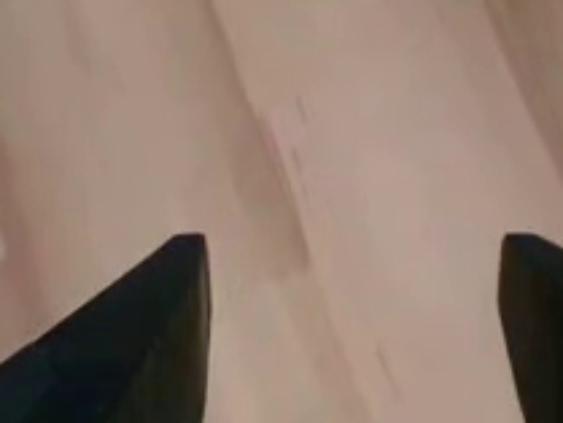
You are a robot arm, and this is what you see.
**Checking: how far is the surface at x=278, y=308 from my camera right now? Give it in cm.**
38.8

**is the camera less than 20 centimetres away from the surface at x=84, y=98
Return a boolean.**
false

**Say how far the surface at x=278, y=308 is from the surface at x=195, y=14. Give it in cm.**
14.4

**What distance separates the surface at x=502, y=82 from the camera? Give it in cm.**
37.3

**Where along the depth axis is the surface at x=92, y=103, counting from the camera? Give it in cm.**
42.0

